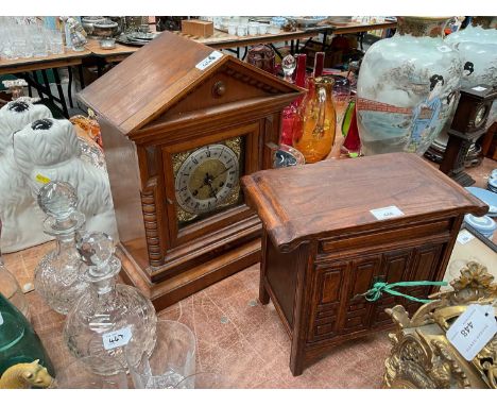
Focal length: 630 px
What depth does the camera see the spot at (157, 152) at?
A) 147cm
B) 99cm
B
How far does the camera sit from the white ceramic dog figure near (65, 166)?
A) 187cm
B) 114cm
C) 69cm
B
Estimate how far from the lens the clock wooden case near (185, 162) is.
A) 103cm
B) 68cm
A
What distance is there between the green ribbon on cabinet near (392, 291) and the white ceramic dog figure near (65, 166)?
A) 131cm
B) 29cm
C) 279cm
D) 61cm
D
